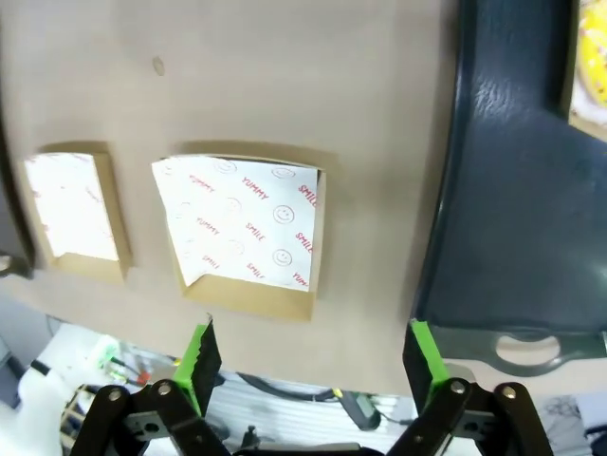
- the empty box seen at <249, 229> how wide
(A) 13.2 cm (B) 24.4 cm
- (A) 13.2 cm
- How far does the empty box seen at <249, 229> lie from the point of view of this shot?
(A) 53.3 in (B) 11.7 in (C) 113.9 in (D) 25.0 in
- (B) 11.7 in
